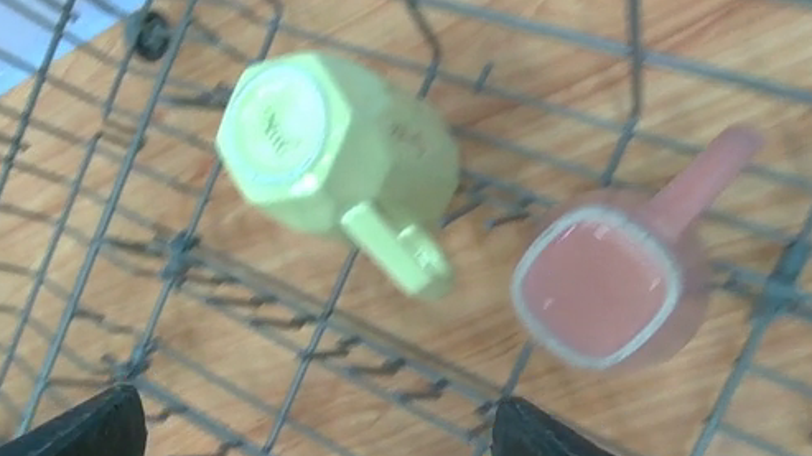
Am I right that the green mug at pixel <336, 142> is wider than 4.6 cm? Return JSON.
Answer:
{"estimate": true}
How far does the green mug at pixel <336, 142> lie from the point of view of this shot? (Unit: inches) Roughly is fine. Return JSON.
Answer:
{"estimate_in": 11}
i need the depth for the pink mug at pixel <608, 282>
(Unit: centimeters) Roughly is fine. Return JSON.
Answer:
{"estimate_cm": 23}
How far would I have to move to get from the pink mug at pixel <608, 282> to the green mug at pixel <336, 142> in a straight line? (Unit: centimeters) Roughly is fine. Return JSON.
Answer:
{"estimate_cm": 11}
